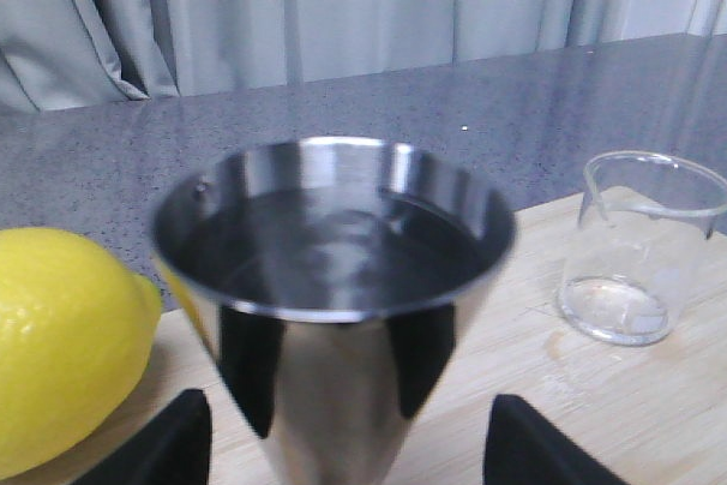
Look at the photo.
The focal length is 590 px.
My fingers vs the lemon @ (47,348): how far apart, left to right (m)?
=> 0.077 left
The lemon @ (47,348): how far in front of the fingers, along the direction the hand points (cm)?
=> 3.8
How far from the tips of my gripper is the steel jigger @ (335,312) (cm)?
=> 6.3
